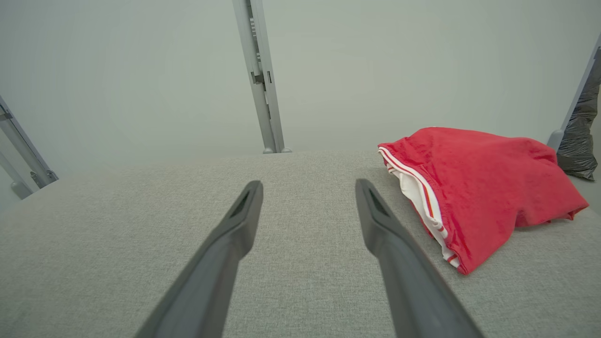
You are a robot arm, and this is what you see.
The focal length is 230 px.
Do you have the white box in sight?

No.

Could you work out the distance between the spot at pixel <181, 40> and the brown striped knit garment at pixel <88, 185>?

Brown striped knit garment not visible.

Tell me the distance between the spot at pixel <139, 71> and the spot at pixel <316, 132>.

24.5 in.

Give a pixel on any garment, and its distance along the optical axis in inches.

<473, 188>, 10.4 in

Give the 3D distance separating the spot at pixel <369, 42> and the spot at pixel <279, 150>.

17.5 in.

